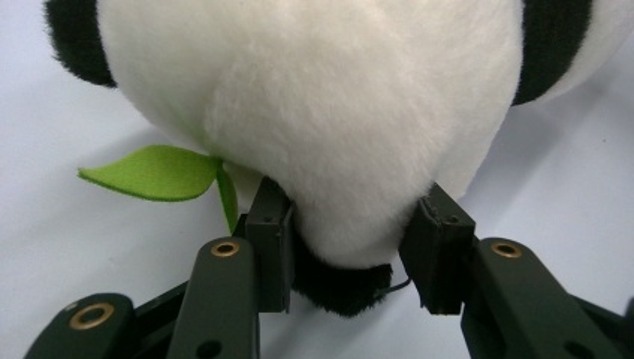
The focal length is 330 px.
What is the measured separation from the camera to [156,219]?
0.131m

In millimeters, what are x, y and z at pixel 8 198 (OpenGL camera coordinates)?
(-119, -7, -124)

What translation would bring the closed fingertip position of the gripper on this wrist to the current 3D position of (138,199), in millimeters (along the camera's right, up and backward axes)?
(-84, -1, -20)

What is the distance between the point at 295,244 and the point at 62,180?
108 millimetres

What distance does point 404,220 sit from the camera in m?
0.087

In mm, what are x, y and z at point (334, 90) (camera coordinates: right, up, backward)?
(4, 20, -74)

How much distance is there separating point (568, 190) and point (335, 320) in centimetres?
16.4

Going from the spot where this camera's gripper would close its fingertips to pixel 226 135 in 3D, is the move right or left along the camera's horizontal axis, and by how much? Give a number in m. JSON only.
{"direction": "left", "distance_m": 0.034}

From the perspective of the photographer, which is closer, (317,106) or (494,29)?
(317,106)

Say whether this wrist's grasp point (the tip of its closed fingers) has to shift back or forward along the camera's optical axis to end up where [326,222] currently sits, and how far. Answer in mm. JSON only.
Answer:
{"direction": "back", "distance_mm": 27}

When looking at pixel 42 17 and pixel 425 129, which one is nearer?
pixel 425 129

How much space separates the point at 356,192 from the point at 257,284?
33 mm

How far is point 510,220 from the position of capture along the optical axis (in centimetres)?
16.9

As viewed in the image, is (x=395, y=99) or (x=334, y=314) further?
(x=334, y=314)

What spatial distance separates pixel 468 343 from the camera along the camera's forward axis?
7.1cm

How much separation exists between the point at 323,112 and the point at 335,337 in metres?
0.089

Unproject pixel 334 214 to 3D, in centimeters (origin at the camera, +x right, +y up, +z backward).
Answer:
(0.4, -0.9, -8.5)

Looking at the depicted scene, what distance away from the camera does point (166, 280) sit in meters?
0.120

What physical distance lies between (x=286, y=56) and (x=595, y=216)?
0.674ft

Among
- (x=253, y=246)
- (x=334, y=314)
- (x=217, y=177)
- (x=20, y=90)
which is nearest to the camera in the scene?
(x=253, y=246)

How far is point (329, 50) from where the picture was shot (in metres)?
0.072

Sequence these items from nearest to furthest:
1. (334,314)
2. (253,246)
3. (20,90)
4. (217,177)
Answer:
(253,246) < (217,177) < (334,314) < (20,90)

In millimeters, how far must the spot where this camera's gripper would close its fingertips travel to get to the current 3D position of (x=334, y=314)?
47

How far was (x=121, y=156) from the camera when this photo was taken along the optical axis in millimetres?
143

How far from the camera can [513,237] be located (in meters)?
0.164

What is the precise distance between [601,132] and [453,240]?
0.781ft

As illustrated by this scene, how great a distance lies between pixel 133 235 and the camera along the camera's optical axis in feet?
0.413
